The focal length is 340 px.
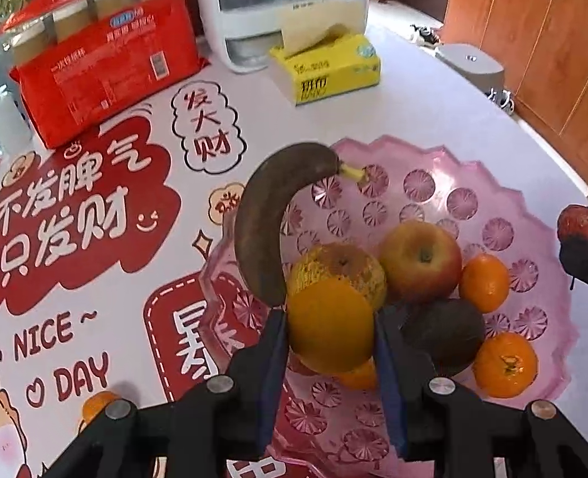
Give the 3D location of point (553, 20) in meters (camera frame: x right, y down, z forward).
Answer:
(1.220, -1.061, 1.032)

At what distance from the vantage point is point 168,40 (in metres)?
0.428

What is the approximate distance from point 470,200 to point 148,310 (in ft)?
1.006

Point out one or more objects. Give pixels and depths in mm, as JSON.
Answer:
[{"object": "pink plate", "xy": [439, 168], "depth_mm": 284}, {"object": "spotted yellow fruit", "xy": [338, 264], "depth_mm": 230}, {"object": "yellow tissue box", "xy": [327, 72], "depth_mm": 401}, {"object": "dark avocado", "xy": [442, 331], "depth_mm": 210}, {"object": "dark brown banana", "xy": [265, 213], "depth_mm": 233}, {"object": "red apple", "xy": [420, 259], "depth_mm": 240}]

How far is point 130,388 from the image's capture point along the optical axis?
25.0cm

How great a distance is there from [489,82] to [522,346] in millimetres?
1306

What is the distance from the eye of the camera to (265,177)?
23.8 centimetres

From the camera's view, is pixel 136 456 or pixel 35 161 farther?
pixel 35 161

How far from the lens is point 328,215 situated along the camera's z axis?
29.7 centimetres

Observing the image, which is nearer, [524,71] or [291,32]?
[291,32]

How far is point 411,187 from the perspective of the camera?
11.67 inches

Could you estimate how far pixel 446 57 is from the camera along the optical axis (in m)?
1.125

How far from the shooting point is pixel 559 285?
20.6 centimetres

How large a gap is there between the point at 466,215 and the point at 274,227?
173 millimetres

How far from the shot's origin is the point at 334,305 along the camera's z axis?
112 millimetres

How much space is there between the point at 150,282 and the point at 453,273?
0.874 feet

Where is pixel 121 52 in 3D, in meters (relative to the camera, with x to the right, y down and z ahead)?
(-0.253, -0.263, 0.393)

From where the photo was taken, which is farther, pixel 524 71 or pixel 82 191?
pixel 524 71
